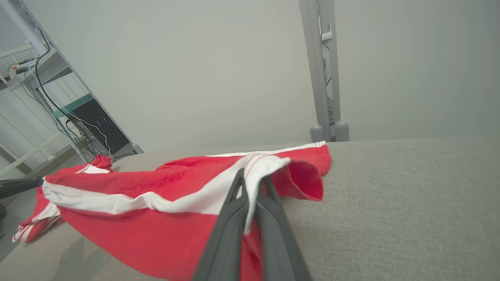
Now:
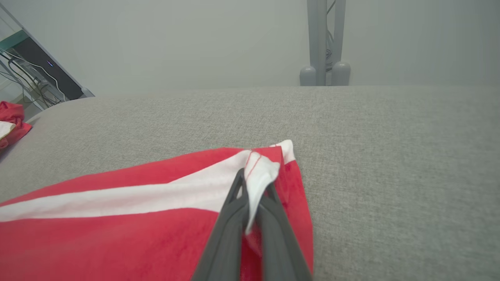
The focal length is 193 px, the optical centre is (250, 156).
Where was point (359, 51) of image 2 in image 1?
[353, 113]
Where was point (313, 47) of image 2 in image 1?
[319, 112]
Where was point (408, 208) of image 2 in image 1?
[373, 201]
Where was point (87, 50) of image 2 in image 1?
[145, 116]
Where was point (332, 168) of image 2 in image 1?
[336, 187]
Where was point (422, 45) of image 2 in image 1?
[398, 108]
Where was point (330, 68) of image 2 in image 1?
[333, 123]
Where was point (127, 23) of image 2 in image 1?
[182, 99]
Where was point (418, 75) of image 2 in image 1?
[401, 127]
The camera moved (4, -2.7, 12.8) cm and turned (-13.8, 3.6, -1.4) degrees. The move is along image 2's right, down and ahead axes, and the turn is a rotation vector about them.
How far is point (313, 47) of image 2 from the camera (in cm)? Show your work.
Match in image 1: (319, 112)
Lens distortion: small
Without the rotation = (319, 112) rotated by (13.8, -3.6, 1.4) degrees = (313, 63)
Parallax in y = 63 - 47 = 16 px
Pixels from centre = 63 - 156 = -93 px
Depth = (focal length * move down - pixels from centre * move ahead) / parallax = (193 * (-2.7) - (-93) * 12.8) / 16 = (-521.1 - (-1190.4)) / 16 = 669.3 / 16 = 41.8 cm
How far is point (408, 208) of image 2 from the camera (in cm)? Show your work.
Match in image 1: (373, 201)
Lens distortion: small
Without the rotation = (373, 201) rotated by (13.8, -3.6, 1.4) degrees = (353, 156)
Parallax in x = 353 - 408 = -55 px
Pixels from centre = 353 - 250 = 103 px
Depth = (focal length * move right - pixels from centre * move ahead) / parallax = (193 * 4 - 103 * 12.8) / (-55) = (772 - 1318.4) / (-55) = -546.4 / (-55) = 9.9 cm
